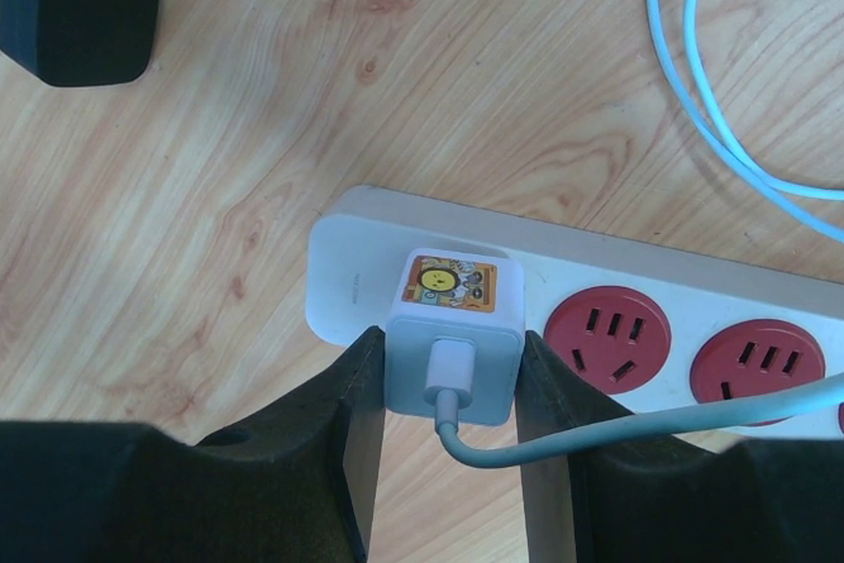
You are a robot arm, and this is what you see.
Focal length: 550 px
Question: Pushing the black adapter over toward the power strip: left or right, camera view? Return JSON.
Answer: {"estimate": "right"}

Question: If the robot finishes with the black adapter and moves on to the power strip, is its sideways motion in the image to the right or left? Return JSON.
Answer: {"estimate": "right"}

